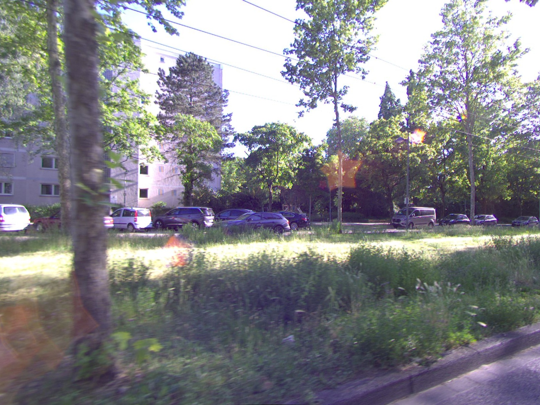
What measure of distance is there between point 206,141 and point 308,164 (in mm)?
8986

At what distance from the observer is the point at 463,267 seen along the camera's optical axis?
19.1 ft

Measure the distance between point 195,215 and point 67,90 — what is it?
20576 millimetres

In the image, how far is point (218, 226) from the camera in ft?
44.6

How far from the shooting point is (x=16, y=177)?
112 feet

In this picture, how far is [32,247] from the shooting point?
966 centimetres

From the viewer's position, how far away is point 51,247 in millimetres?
9698

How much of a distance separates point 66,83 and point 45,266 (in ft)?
19.7

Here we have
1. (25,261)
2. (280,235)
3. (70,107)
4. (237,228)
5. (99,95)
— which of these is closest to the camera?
(70,107)

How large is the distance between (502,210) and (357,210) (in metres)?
33.1

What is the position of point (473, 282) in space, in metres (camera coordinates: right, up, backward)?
(3.41, -1.30, -5.53)

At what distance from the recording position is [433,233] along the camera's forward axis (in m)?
19.0

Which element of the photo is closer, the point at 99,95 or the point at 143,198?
the point at 99,95

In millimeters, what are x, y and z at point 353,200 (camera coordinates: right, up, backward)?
(12000, 228, -47438)

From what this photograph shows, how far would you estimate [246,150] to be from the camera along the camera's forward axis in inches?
1170

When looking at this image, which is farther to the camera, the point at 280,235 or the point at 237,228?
the point at 237,228

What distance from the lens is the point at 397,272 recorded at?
5548mm

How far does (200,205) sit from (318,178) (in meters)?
12.9

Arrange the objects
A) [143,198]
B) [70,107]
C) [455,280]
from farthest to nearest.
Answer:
[143,198], [455,280], [70,107]

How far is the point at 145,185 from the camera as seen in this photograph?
4082 centimetres

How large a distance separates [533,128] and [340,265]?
38.2 meters

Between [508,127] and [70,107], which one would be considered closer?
[70,107]

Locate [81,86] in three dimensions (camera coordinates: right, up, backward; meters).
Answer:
(-1.36, 0.80, -2.42)
